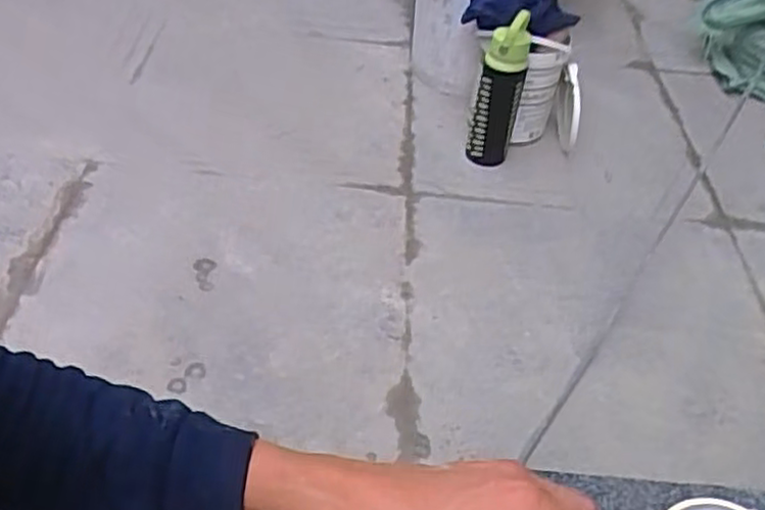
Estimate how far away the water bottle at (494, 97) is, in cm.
140.9
